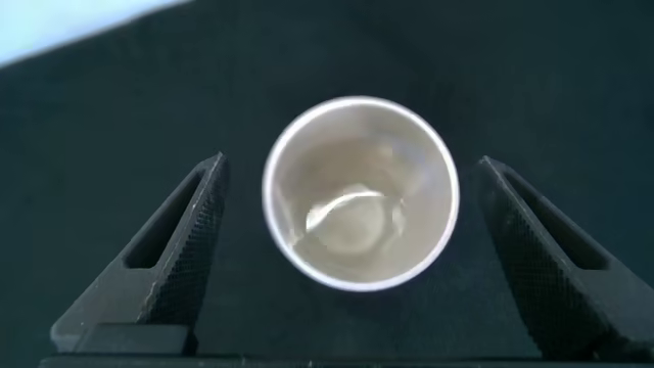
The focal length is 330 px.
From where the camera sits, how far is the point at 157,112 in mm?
238

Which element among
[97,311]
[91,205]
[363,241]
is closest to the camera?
[97,311]

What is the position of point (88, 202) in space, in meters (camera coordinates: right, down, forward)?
(-0.161, 0.014, 0.227)

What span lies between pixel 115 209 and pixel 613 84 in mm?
357

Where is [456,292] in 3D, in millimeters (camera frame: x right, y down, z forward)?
(84, 68, 203)

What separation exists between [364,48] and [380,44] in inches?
0.49

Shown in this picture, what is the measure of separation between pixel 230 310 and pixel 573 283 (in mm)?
184

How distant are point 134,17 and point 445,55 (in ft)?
0.784

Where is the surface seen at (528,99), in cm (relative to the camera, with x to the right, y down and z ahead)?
(14.5, -5.8, 22.9)

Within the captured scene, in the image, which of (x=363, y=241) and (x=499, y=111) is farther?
(x=499, y=111)

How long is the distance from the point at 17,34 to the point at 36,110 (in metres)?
0.058

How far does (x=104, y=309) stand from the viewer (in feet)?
0.214

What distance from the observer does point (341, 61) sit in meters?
0.239

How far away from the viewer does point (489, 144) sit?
0.730 ft

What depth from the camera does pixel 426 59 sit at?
0.237m

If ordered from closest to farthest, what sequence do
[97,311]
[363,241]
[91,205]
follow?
[97,311] < [363,241] < [91,205]

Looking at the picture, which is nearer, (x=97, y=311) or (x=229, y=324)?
(x=97, y=311)

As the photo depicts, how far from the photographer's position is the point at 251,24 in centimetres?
24.8

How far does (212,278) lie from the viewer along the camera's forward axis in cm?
21.1

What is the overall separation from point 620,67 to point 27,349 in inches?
17.36

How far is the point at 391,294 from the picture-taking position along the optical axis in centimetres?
20.4

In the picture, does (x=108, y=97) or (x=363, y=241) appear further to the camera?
(x=108, y=97)

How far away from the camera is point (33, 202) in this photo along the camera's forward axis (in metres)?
0.228
